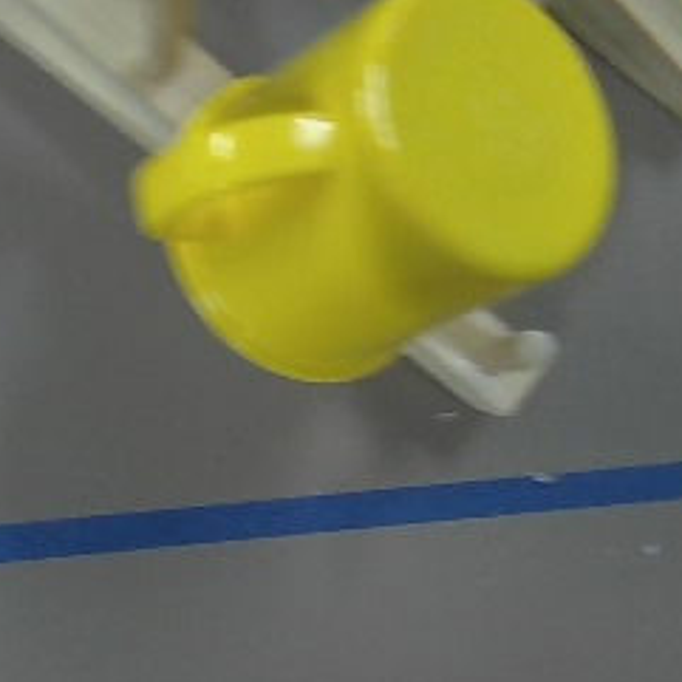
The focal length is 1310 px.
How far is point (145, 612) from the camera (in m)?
0.323
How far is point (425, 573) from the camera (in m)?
0.330
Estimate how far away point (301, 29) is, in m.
0.338
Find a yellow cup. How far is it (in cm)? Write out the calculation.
Pixel: (355, 199)
Edge pixels: (192, 301), (585, 65)
Size in pixels = √((585 - 192)² + (301 - 65)²) = 458 px
Actual size ≈ 8.1 cm
Distance = focal length · actual size / size in pixels = 1310 · 8.1 / 458 = 23.2 cm
